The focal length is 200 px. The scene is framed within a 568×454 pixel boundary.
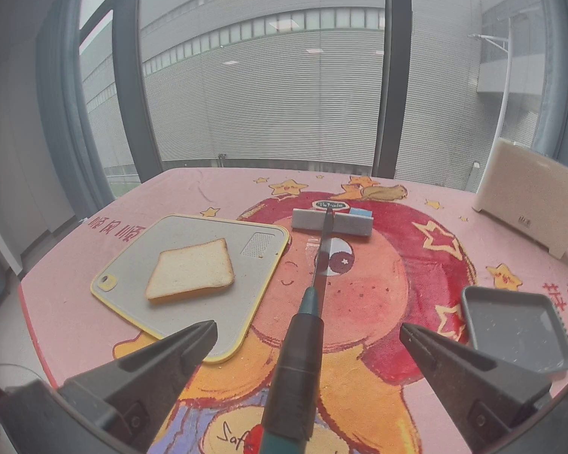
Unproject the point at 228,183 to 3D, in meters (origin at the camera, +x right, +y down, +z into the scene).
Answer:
(-0.134, -0.103, 0.459)

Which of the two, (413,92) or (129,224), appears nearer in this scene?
(129,224)

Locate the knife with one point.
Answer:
[295, 385]

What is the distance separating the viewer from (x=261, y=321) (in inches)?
6.80

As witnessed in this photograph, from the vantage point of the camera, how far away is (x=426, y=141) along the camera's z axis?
613mm

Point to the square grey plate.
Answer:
[517,328]

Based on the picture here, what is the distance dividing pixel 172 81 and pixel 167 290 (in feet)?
4.044

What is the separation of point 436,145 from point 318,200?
65.4 cm

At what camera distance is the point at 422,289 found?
0.176m

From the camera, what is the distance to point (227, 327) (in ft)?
0.545

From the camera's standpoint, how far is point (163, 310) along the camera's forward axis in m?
0.184

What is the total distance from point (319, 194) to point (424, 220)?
0.659 feet

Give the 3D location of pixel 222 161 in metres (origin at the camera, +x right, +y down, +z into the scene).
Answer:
(-0.354, -0.368, 1.072)

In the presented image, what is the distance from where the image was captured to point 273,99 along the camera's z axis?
2.576 ft

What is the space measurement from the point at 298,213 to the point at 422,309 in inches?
7.82

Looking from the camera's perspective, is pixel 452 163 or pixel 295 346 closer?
pixel 295 346

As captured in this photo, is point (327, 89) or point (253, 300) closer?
point (253, 300)

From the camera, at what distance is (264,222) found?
12.23 inches

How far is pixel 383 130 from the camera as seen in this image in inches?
22.64
